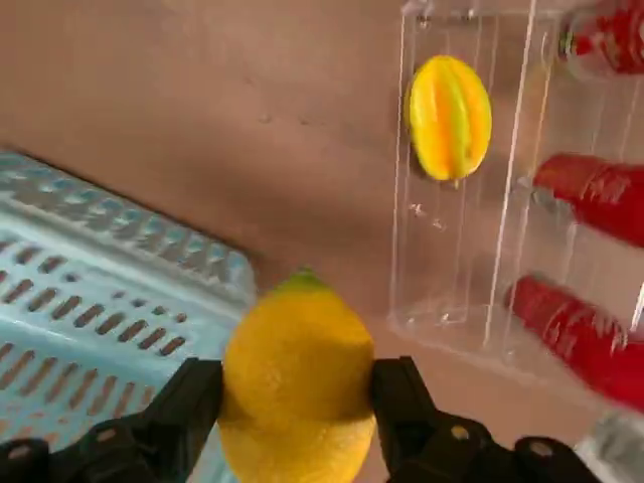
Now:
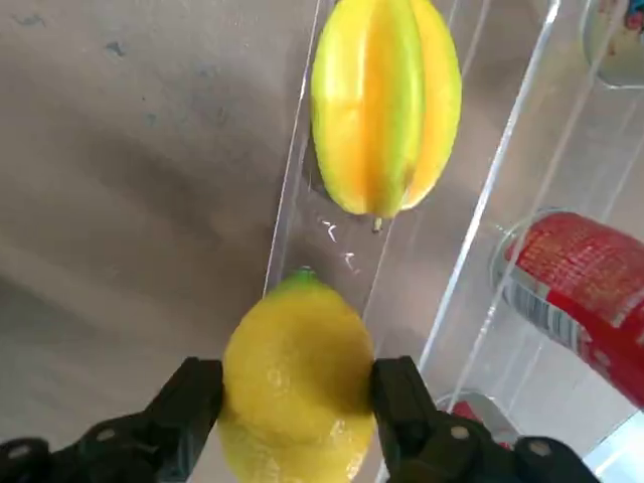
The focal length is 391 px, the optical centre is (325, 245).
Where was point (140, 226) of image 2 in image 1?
[322, 214]
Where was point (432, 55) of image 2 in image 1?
[468, 91]
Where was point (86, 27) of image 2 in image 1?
[291, 118]
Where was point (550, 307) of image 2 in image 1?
[555, 202]
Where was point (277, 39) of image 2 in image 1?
[381, 98]
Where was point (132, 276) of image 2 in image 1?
[320, 243]
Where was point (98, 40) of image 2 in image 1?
[296, 122]
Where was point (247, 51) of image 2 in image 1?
[367, 108]
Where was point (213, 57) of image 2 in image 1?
[350, 116]
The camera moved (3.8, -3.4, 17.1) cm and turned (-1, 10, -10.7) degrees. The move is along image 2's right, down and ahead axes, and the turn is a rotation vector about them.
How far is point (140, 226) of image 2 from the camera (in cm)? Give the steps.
Same point in image 1: (322, 214)
Lens distortion: small
Corrected for the turn = (322, 214) rotated by (1, -10, 10.7) degrees = (260, 200)
Shift in x = 260 - 140 = 120 px
Pixels from centre = 260 - 325 = -65 px
Depth = (focal length · move right - pixels from centre · move ahead) / shift = (391 · 3.8 - (-65) · 17.1) / 120 = (1485.8 - (-1111.5)) / 120 = 2597.3 / 120 = 21.6 cm
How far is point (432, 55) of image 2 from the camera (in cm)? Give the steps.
Same point in image 1: (468, 91)
Lens distortion: small
Corrected for the turn = (468, 91) rotated by (1, -10, 10.7) degrees = (421, 113)
Shift in y = 113 - 55 = 58 px
Pixels from centre = 113 - 245 = -132 px
Depth = (focal length · move down - pixels from centre · move ahead) / shift = (391 · (-3.4) - (-132) · 17.1) / 58 = (-1329.4 - (-2257.2)) / 58 = 927.8 / 58 = 16.0 cm
